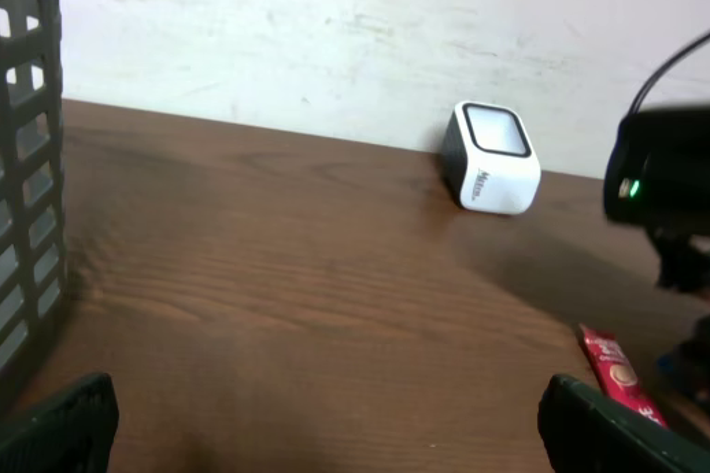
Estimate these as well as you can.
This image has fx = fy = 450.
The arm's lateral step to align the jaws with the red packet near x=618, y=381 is 0.208 m to the right.
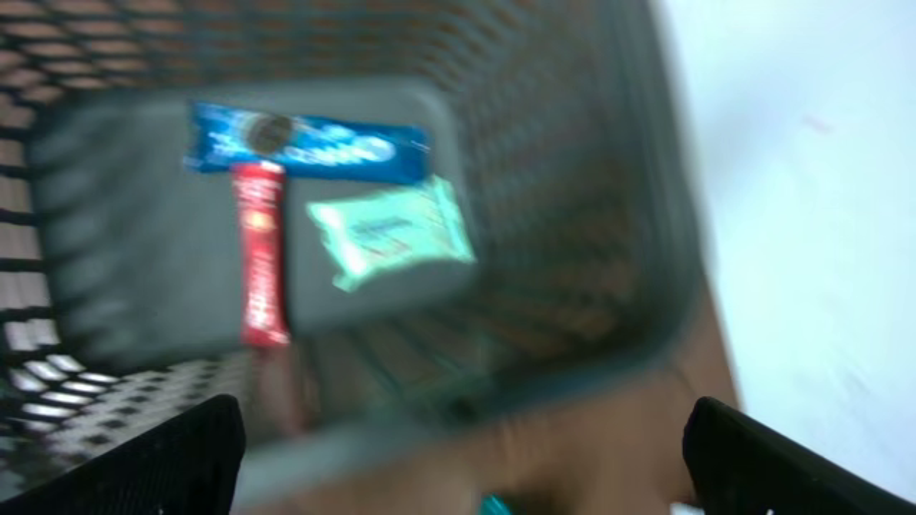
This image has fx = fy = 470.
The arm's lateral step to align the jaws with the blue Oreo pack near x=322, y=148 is 0.125 m to the left.
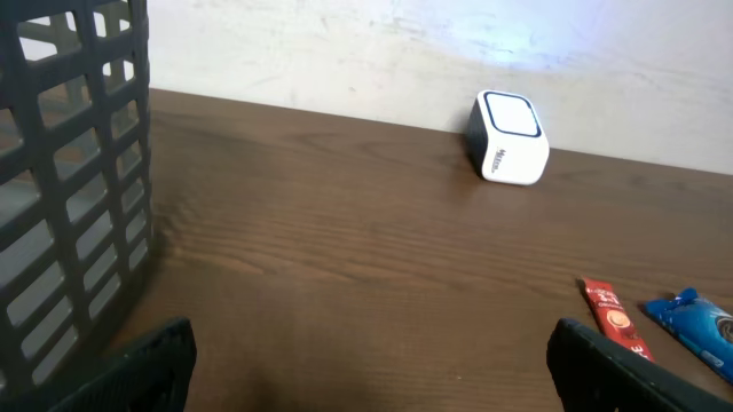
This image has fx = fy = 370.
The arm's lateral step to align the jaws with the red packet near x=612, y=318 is 0.208 m to the right.
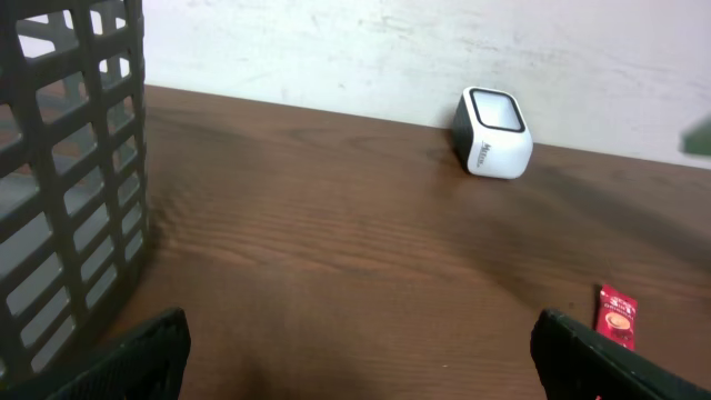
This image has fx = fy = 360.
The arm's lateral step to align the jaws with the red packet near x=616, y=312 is 0.239 m to the right.
